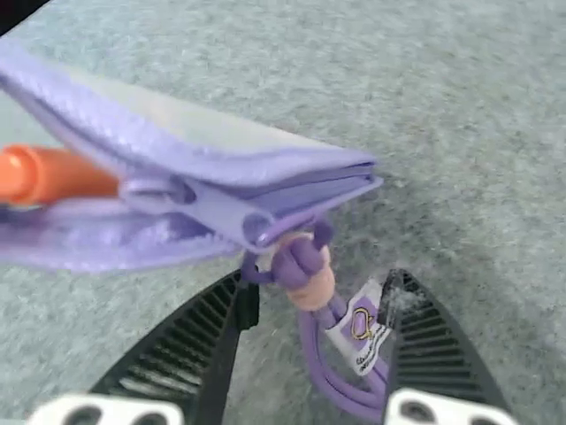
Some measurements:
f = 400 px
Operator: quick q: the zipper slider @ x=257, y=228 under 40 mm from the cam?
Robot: No
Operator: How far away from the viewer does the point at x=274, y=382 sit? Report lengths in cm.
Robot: 20.7 cm
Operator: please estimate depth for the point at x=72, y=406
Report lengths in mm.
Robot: 70 mm
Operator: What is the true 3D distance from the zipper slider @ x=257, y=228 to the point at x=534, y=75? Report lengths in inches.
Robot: 10.2 in
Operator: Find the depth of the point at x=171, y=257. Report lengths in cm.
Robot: 9.3 cm
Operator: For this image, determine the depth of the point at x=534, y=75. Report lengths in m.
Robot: 0.268 m
